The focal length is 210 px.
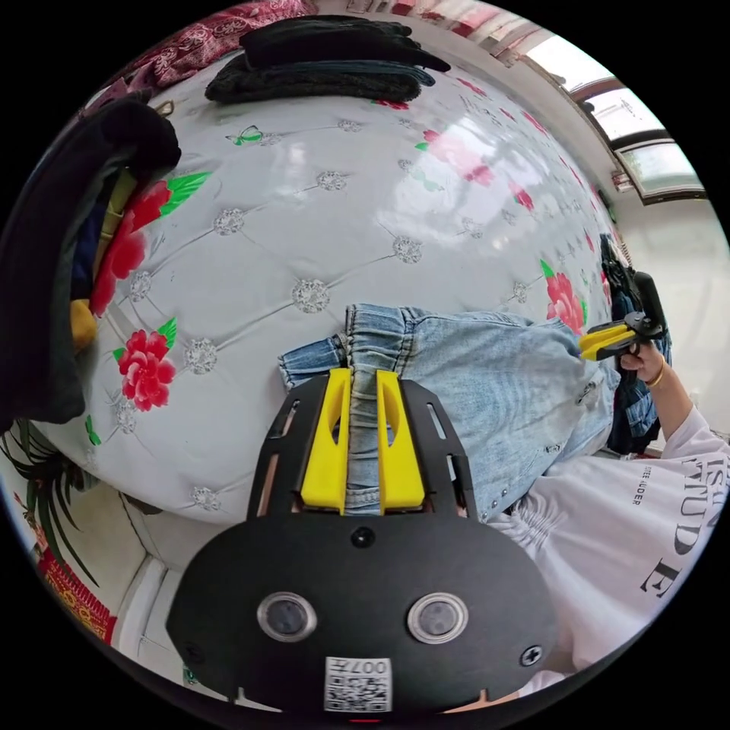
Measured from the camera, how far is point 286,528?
1.84 inches

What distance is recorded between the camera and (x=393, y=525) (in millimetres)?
49

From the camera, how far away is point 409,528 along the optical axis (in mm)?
48

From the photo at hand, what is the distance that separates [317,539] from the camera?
0.045 metres

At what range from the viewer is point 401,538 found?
0.151 feet

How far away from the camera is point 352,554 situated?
0.042 metres
